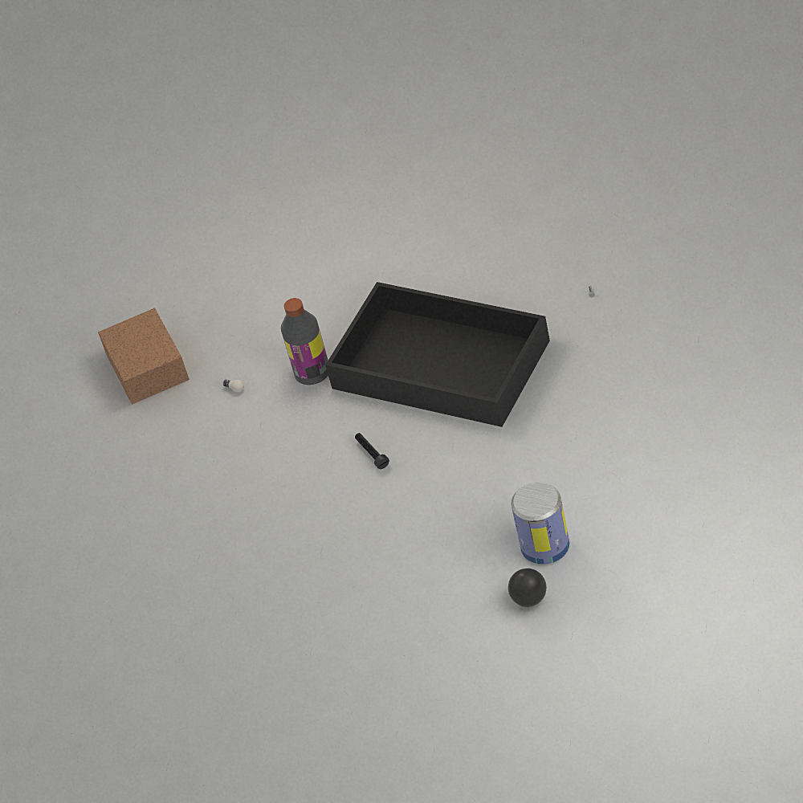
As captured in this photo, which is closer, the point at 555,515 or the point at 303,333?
the point at 555,515

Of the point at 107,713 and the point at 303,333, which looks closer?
the point at 107,713

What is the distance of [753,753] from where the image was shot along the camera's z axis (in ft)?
11.418

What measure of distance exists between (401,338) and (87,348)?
543 millimetres

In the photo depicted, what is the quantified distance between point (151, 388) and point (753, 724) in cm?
119.9

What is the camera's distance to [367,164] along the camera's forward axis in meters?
4.467

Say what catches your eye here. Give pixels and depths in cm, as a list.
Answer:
- can [540,523]: 370.0 cm
- bolt [378,458]: 394.9 cm

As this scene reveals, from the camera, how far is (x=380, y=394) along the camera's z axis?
159.69 inches

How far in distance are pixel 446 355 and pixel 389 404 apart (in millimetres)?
130

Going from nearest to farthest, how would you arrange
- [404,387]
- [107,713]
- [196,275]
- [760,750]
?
[760,750], [107,713], [404,387], [196,275]

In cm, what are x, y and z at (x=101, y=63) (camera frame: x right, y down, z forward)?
(-56.9, -64.2, 480.1)

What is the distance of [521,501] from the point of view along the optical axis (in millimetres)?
3720

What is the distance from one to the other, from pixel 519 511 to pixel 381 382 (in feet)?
1.403

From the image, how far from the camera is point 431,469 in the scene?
3.944 m

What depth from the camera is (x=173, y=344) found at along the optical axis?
4.155 meters

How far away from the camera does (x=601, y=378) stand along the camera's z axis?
4.013 metres

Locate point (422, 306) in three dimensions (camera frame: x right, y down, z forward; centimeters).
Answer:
(3.5, -15.6, 415.5)

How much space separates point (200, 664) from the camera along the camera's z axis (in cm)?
375.8
